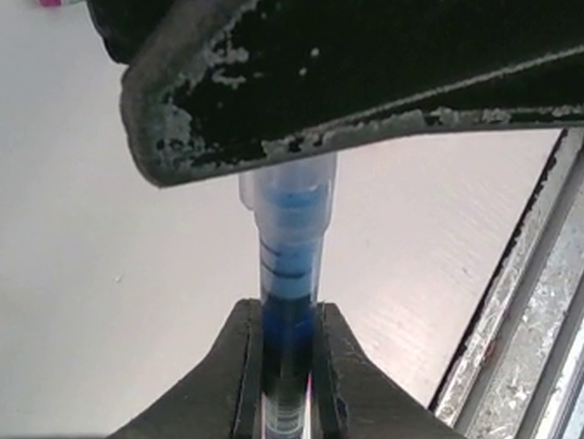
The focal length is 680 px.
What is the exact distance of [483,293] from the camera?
1.076 feet

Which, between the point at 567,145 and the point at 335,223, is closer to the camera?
the point at 335,223

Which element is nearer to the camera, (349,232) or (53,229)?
(53,229)

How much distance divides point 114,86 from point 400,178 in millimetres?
140

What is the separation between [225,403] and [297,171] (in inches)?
1.30

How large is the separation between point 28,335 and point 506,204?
232mm

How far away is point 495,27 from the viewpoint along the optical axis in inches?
2.64

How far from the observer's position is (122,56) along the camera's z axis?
0.257ft

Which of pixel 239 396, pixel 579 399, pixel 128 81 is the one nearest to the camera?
pixel 128 81

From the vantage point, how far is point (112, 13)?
74mm

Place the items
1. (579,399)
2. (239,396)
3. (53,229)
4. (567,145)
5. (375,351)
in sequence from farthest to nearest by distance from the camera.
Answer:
(567,145) > (579,399) > (375,351) > (53,229) > (239,396)

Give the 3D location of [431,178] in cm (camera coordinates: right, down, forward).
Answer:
(6.9, -2.0, 33.5)

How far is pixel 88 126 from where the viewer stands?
0.954 ft

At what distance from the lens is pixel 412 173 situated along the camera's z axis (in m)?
0.333

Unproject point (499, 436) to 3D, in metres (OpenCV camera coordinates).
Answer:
(0.094, 0.098, 0.305)

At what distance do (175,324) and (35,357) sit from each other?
0.179ft

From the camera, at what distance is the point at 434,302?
0.315 metres

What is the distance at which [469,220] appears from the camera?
335 millimetres

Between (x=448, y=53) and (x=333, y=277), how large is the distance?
0.240m

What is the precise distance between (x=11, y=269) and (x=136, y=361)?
0.199 feet

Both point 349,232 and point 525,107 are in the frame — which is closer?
point 525,107

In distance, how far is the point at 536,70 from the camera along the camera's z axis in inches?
2.86

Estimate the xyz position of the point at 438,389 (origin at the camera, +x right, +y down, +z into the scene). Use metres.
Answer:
(0.066, 0.076, 0.303)
